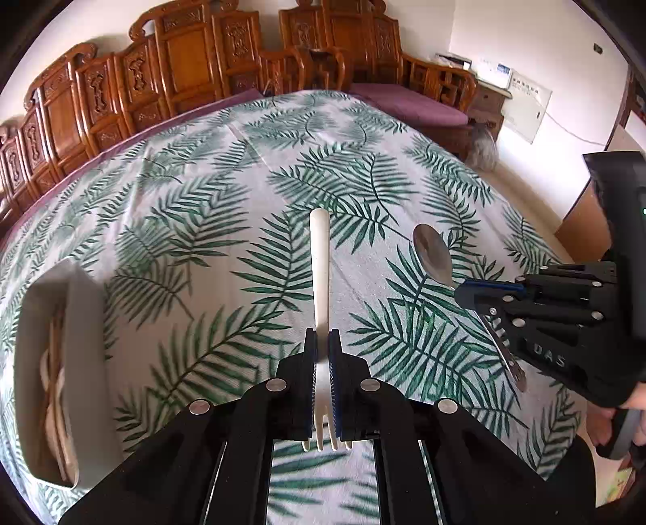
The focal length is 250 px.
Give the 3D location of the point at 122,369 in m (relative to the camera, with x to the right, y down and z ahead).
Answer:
(-0.168, 0.079, 0.147)

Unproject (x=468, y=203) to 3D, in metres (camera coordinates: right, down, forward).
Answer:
(0.188, -0.092, 0.271)

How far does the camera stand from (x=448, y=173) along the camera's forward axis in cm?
31.1

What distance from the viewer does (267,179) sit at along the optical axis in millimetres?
281

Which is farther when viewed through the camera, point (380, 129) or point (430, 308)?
point (380, 129)

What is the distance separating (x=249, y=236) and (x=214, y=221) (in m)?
0.050

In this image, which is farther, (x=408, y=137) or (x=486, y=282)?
(x=408, y=137)

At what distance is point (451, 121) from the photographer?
794mm

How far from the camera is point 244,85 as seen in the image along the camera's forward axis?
34.30 inches

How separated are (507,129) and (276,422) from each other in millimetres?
1903

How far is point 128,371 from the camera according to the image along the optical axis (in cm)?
14.7

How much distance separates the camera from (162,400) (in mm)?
139

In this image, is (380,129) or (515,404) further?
(380,129)

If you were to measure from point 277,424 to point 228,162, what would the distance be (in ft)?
1.116

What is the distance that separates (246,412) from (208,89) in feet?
4.146

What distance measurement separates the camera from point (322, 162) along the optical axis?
30.4 cm

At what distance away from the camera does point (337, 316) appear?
0.184 m
